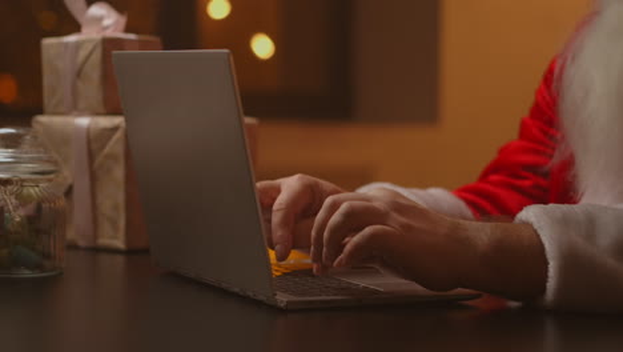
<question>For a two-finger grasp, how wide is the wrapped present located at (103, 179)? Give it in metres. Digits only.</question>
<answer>0.22</answer>
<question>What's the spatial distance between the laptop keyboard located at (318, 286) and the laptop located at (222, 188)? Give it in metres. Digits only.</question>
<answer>0.12</answer>
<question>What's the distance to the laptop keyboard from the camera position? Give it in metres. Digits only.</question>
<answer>1.31</answer>
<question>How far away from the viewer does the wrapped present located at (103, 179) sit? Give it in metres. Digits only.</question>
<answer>1.65</answer>
